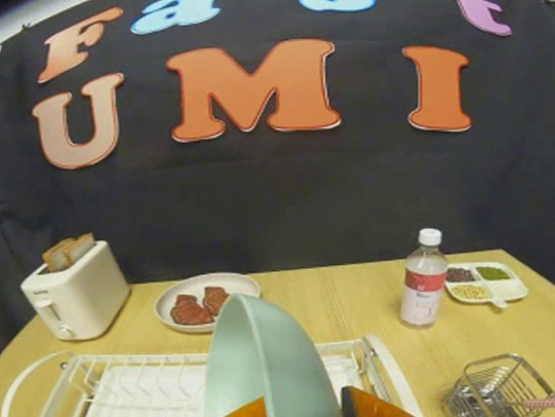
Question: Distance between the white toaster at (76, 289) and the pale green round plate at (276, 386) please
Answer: Looks like 51.4 cm.

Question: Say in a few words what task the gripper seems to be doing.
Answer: placing a plate in a rack

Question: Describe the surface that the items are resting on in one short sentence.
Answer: The items are on a light wooden table.

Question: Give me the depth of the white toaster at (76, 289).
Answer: About 47.3 cm from the camera.

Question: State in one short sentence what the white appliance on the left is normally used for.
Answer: It is used for toasting slices of bread.

